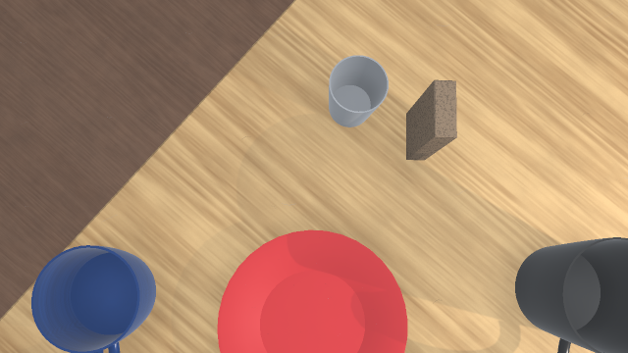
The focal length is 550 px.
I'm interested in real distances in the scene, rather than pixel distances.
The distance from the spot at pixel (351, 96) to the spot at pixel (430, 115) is 113 millimeters.
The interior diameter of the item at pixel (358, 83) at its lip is 50 millimeters.
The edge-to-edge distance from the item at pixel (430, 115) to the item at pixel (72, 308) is 270 millimeters.
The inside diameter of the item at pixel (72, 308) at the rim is 84 millimeters.
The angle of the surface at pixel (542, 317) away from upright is 3°.
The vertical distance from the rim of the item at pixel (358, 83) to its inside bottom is 69 millimeters.
